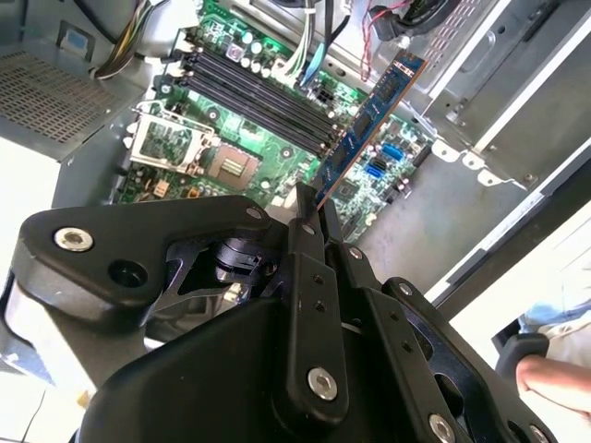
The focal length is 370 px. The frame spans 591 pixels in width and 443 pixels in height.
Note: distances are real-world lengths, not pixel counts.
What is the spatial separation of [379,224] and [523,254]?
170 millimetres

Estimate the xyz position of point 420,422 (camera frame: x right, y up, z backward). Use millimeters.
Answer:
(22, -35, -63)

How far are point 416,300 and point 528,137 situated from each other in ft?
0.675

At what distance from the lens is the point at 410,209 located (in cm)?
34.6

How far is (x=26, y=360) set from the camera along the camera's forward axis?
0.239 ft

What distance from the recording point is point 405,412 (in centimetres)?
6.6

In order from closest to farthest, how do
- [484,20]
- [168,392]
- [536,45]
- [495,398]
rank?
[168,392] → [495,398] → [484,20] → [536,45]

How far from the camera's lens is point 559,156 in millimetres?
224

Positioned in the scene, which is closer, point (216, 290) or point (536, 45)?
point (216, 290)

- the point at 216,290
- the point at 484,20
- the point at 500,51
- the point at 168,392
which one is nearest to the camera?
the point at 168,392

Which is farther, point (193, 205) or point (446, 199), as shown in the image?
point (446, 199)

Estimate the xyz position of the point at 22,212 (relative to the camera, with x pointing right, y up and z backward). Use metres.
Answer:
(-0.158, 0.005, -0.210)

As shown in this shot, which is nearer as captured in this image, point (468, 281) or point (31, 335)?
point (31, 335)

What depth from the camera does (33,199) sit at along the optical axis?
206 mm

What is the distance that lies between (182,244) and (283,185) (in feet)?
0.917

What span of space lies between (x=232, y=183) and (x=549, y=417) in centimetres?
89.8

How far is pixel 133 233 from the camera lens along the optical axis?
3.14 inches

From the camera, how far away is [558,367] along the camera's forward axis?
78.6cm

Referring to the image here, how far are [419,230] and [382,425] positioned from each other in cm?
27.1

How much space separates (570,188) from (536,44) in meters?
0.155

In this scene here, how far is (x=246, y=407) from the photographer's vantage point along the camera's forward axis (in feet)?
0.199

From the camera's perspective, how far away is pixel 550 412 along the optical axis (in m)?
0.796

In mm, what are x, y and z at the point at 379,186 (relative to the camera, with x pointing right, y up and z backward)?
(85, 34, -368)
